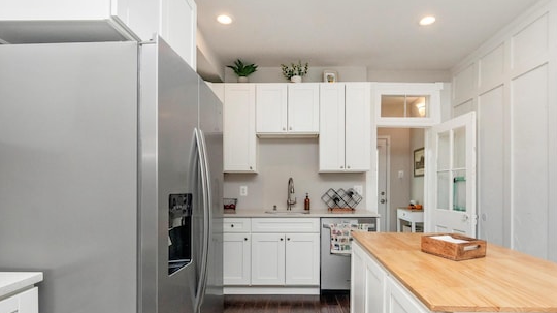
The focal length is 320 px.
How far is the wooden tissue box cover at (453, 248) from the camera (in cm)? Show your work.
Edge pixels: (420, 247), (486, 247)
Actual size ≈ 29.3 cm
Size in the image = 486 - 420 = 66 px
Distance = focal length * actual size / size in the image = 320 * 29.3 / 66 = 142.1 cm
